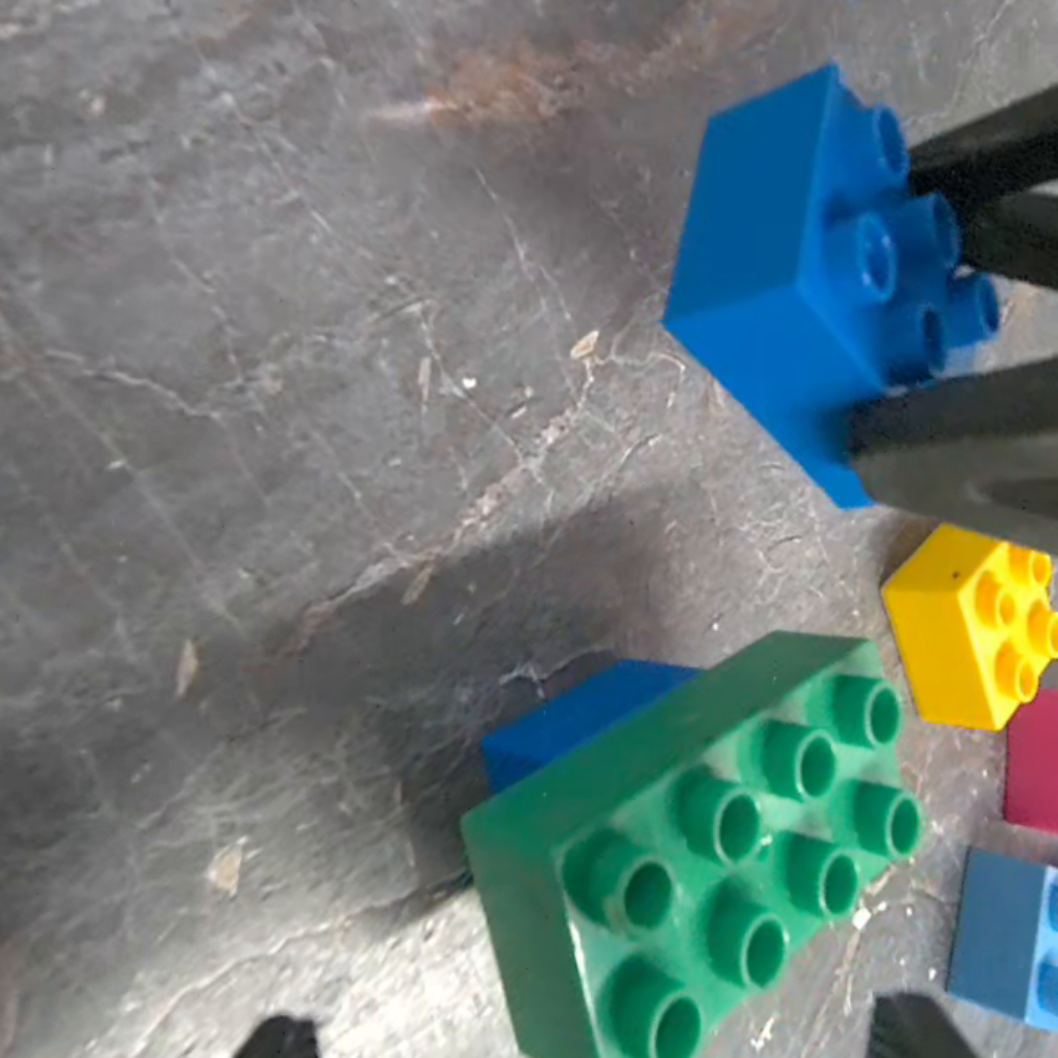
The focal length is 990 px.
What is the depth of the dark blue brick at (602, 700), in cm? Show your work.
Real size ≈ 3.2 cm
Endpoints: (485, 768), (667, 664)
Apparent size = sqrt((667 - 485)^2 + (768 - 664)^2) = 210 px
Depth = focal length * real size / apparent size = 990 * 3.2 / 210 = 15.1 cm
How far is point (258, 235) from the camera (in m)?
0.127
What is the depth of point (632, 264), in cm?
16.9
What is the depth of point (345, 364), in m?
0.135
